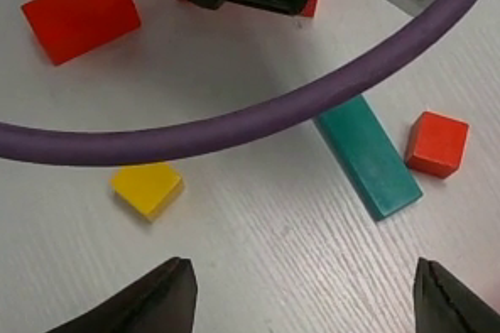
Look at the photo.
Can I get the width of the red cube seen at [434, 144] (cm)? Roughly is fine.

3 cm.

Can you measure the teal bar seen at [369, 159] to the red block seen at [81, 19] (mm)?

159 mm.

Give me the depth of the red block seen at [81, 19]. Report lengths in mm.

324 mm.

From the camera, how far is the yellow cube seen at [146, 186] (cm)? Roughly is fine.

31 cm.

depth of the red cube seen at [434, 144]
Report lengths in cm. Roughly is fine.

33 cm.

